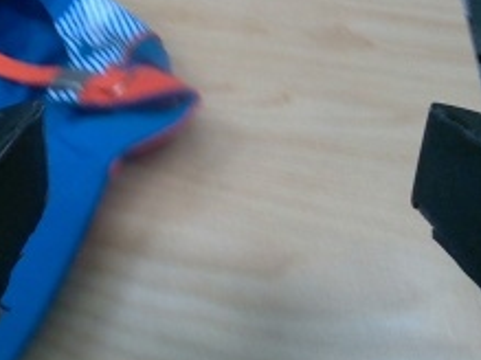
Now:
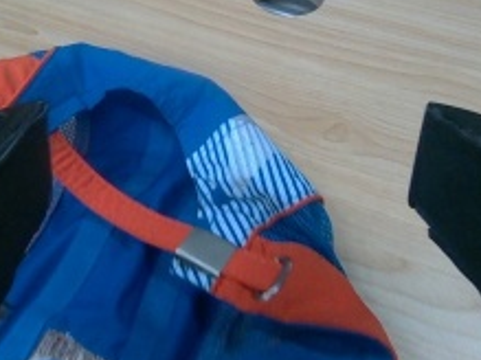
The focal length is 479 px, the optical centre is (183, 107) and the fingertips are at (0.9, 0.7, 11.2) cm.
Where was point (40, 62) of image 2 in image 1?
out of view
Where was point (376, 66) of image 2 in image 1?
out of view
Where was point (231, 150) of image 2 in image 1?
[87, 8]
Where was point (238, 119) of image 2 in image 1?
out of view
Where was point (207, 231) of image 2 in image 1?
[75, 70]
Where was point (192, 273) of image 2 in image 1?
[63, 93]
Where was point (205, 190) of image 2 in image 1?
[72, 45]
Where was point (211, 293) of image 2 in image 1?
[80, 101]
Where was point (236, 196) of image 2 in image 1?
[96, 45]
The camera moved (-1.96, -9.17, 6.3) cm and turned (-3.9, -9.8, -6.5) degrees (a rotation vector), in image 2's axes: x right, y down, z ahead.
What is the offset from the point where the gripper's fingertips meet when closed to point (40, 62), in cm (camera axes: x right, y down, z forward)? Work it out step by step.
Same point in image 1: out of view, so can't triangulate
Depth by eye ≈ 21.1 cm
Right of the camera = (x - centre x) × depth / focal length = (40 - 183) × 21.1 / 479 = -6.3 cm
Down from the camera = (y - centre y) × depth / focal length = (62 - 107) × 21.1 / 479 = -2.0 cm
From the fingertips = (right, down, depth) - fingertips = (-6.3, -2.0, 21.1) - (0.9, 0.7, 11.2) = (-7.2, -2.7, 9.9) cm
Between the fingers? no
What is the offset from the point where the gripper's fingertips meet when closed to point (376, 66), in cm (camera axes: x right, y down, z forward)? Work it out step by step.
Same point in image 1: out of view, so can't triangulate
Depth by eye ≈ 28.3 cm
Right of the camera = (x - centre x) × depth / focal length = (376 - 183) × 28.3 / 479 = 11.4 cm
Down from the camera = (y - centre y) × depth / focal length = (66 - 107) × 28.3 / 479 = -2.4 cm
From the fingertips = (right, down, depth) - fingertips = (11.4, -2.4, 28.3) - (0.9, 0.7, 11.2) = (10.5, -3.1, 17.1) cm
Between the fingers? no
